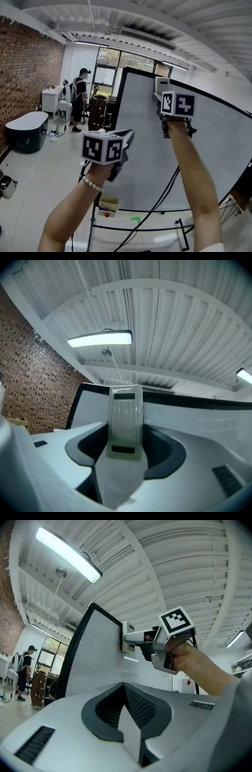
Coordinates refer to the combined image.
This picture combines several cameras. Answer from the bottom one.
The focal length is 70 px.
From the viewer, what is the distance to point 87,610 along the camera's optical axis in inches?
7.57

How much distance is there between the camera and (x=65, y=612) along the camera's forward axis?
1.867 metres

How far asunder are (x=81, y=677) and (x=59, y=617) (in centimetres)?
326.8

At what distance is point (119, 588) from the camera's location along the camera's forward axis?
1.179 m

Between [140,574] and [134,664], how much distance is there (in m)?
1.373

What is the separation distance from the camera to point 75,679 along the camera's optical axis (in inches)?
5.55

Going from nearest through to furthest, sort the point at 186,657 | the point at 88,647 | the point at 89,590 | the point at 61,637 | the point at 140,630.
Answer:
the point at 186,657, the point at 88,647, the point at 89,590, the point at 140,630, the point at 61,637

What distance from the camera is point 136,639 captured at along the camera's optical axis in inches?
8.56

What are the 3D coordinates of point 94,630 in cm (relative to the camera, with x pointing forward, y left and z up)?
(20.2, 9.2, 4.4)

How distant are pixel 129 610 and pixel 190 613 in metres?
1.531

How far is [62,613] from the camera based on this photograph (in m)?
1.910

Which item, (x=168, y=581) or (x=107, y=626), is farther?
(x=168, y=581)

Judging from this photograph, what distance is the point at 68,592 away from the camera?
121.7cm

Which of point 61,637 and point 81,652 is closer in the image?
point 81,652

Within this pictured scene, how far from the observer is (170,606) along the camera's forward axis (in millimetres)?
1357

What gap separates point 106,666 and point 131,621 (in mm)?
2019

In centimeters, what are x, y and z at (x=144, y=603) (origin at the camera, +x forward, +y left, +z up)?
(143.1, -40.0, 91.3)
